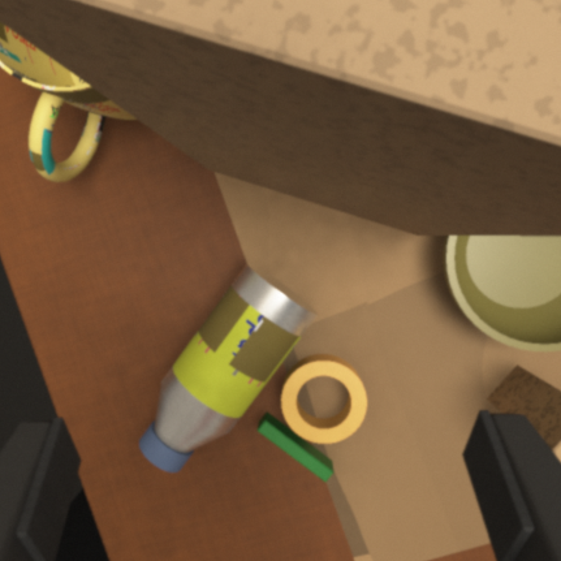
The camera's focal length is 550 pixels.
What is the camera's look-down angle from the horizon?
Approximately 85°.
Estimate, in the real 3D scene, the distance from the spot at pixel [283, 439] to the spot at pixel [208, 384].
Approximately 6 centimeters.
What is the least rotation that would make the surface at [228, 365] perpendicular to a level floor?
Approximately 89°.
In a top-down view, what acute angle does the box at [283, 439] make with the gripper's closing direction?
Approximately 38°.
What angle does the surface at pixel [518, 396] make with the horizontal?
Approximately 90°.
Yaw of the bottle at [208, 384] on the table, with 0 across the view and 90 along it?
Approximately 54°.
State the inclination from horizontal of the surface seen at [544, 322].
Approximately 53°.
